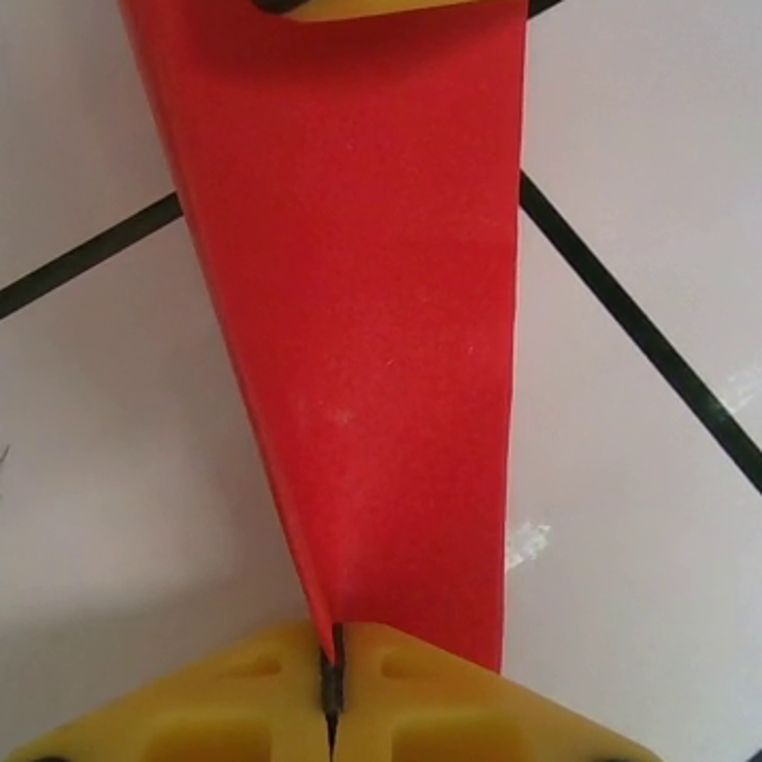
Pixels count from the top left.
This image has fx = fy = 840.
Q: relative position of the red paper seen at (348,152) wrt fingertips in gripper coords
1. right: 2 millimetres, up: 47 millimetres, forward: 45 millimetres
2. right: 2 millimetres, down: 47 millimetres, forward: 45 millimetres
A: 1.
